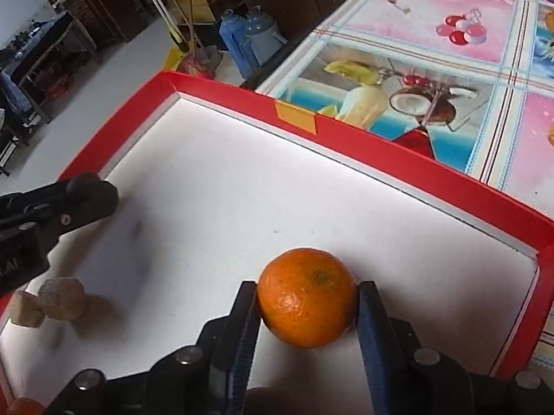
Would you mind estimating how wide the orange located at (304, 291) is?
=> about 3.2 centimeters
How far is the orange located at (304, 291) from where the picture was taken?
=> about 10.5 centimeters
